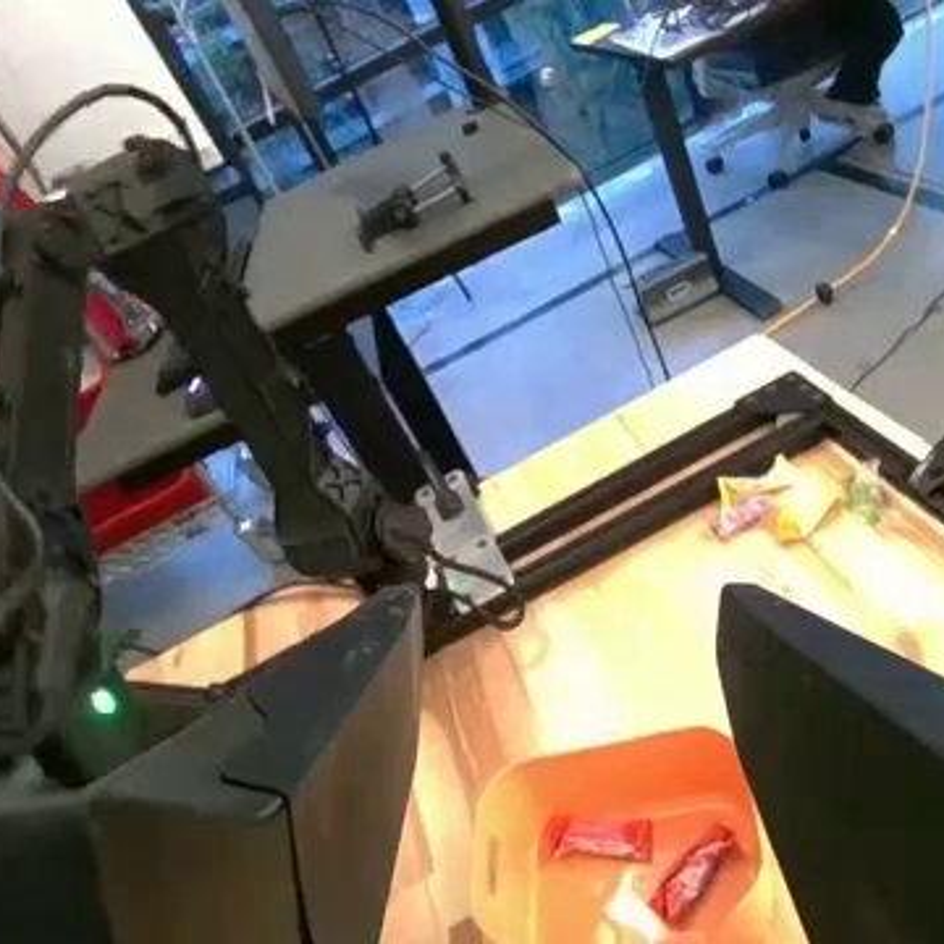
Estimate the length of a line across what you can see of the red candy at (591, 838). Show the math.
True size ~ 6.4 cm
Edge pixels: (543, 837), (651, 840)
Apparent size = sqrt((651 - 543)**2 + (840 - 837)**2) = 108 px
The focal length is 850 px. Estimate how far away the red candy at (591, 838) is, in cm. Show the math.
Distance = focal length * true size / apparent size = 850 * 6.4 / 108 = 50.4 cm
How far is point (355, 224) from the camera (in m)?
1.165
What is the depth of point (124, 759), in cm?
40.2
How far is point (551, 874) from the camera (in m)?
0.495
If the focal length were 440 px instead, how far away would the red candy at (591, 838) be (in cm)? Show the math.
Distance = focal length * true size / apparent size = 440 * 6.4 / 108 = 26.1 cm
